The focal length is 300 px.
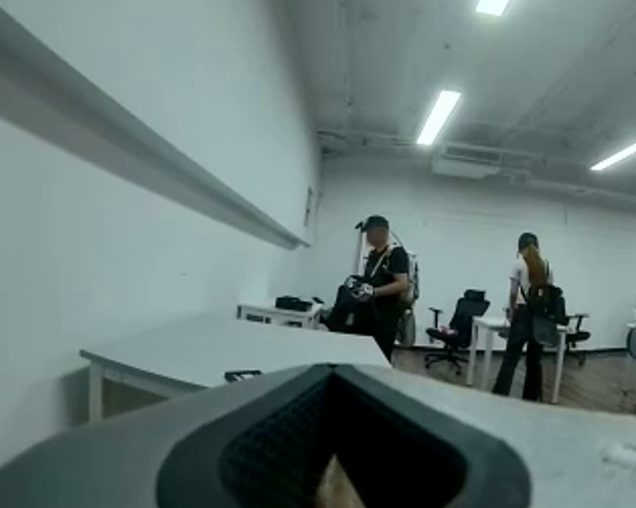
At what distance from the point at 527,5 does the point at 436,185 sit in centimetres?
298.6

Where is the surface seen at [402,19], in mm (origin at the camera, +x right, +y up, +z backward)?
(710, 1968, -2065)

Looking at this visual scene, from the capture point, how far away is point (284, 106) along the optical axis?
228.3 cm

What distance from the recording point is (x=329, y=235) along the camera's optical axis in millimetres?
4603

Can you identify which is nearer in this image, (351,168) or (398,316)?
(398,316)

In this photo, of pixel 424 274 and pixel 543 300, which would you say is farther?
pixel 424 274

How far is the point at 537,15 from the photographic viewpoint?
5.556ft

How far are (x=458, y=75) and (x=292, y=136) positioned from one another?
74.38 inches

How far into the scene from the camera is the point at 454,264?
4411 mm

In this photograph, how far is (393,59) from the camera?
2.59 metres

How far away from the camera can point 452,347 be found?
362.2 centimetres

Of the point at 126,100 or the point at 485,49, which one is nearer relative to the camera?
the point at 126,100

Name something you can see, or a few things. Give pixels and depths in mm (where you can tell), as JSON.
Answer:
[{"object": "table", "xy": [191, 351], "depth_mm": 1005}, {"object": "thin slit", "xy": [345, 504]}]

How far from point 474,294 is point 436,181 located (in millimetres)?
1823

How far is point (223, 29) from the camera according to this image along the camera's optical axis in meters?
1.16

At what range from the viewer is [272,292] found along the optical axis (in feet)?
10.48

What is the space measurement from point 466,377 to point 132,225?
3.34 m

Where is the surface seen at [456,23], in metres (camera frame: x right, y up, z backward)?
(1.185, 1.933, -2.000)
